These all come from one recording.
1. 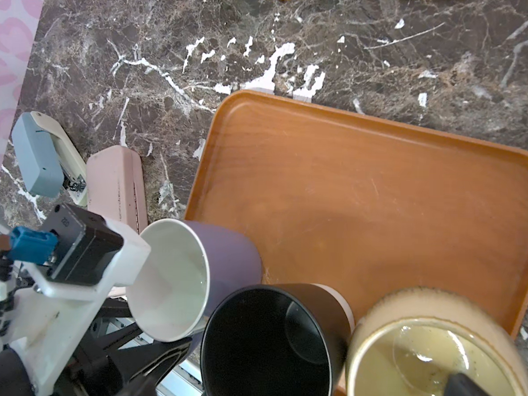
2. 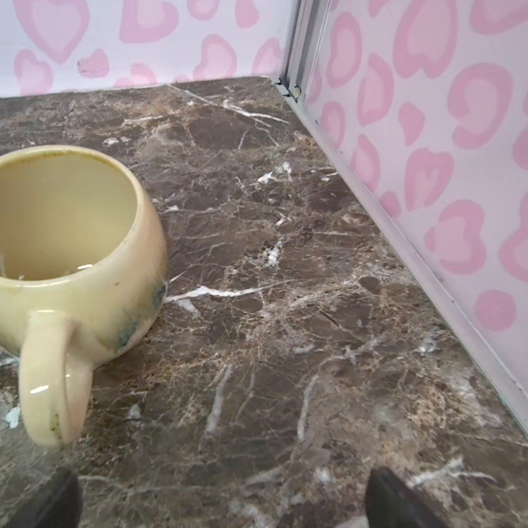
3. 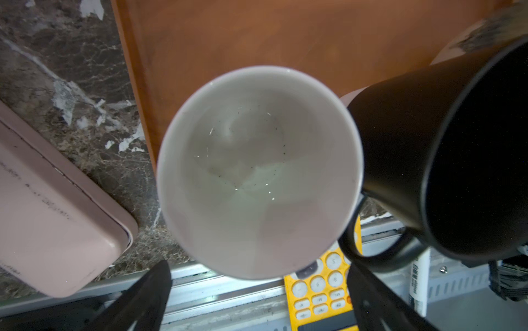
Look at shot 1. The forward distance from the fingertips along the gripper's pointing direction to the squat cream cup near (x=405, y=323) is 5.5 centimeters.
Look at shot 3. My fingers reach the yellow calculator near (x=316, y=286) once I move 6.3 centimeters to the right, 10.1 centimeters down and 5.5 centimeters forward.
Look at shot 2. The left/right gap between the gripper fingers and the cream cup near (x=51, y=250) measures 9.9 centimeters to the left.
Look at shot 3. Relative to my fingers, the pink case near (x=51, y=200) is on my left.
